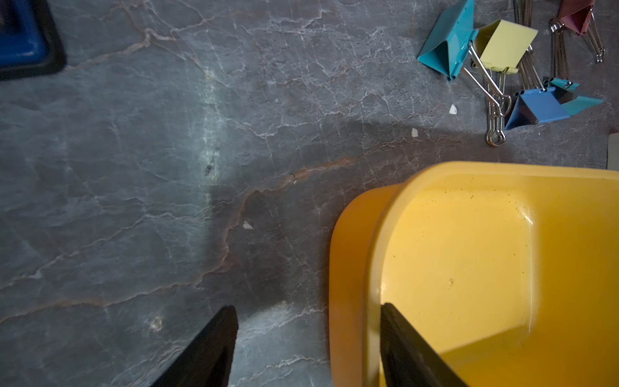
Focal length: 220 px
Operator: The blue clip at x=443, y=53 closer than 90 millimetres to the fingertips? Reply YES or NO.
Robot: NO
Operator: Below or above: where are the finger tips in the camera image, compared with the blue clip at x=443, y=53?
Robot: below
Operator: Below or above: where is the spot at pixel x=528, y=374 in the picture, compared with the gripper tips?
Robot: below
